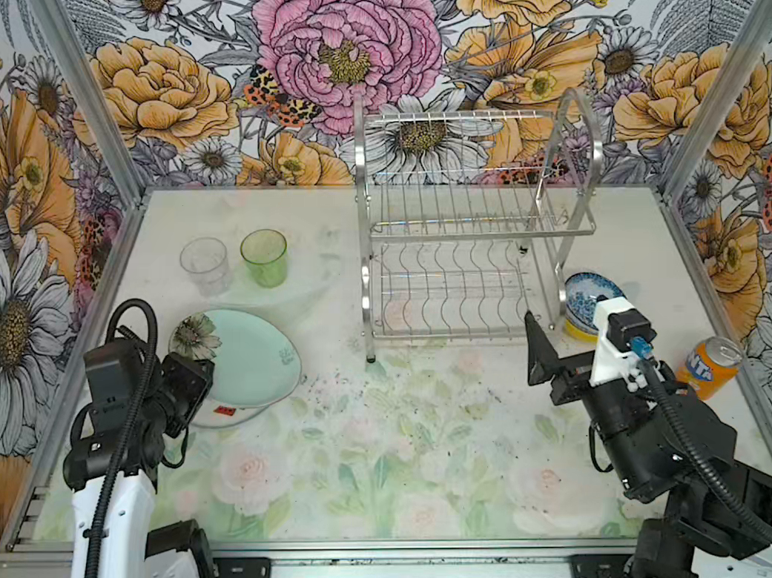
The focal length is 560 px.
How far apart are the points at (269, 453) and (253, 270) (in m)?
0.321
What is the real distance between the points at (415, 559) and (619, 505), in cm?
30.9
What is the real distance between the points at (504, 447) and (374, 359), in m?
0.253
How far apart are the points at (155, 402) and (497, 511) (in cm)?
50.4
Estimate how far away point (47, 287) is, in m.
0.963
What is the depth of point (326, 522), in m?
0.819
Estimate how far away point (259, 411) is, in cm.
88.2
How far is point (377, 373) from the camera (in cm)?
96.2
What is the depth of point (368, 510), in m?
0.821
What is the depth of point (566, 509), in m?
0.838
